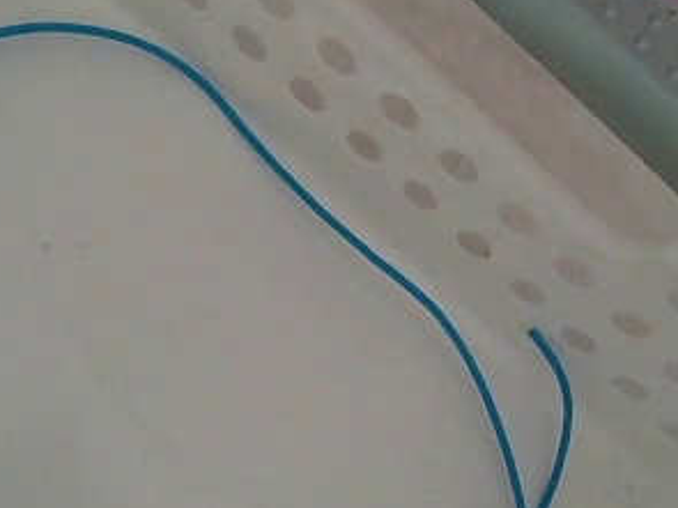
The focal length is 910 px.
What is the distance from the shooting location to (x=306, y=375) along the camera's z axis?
0.184 metres

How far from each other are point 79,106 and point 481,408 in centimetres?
10.5

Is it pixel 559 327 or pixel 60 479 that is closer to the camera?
pixel 60 479

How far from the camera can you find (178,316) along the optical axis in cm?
17.8

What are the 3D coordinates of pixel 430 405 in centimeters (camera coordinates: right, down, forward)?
(1.9, 3.2, 19.1)

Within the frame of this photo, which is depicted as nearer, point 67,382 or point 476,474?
point 67,382

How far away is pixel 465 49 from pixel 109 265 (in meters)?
0.080

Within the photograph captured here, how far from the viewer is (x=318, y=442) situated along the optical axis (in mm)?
182

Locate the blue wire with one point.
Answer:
(60, 26)

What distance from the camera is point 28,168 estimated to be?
175mm

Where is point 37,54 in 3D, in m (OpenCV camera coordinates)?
(-0.060, -0.040, 0.180)

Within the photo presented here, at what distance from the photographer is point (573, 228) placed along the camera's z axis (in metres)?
0.161

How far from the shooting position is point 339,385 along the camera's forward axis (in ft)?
0.610

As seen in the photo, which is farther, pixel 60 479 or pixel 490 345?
pixel 490 345

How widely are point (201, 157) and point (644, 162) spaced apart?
0.088 meters

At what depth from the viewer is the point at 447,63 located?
0.488 ft

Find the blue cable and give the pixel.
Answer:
(267, 159)

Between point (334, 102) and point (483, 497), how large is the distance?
8.8cm

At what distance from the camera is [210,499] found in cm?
17.2
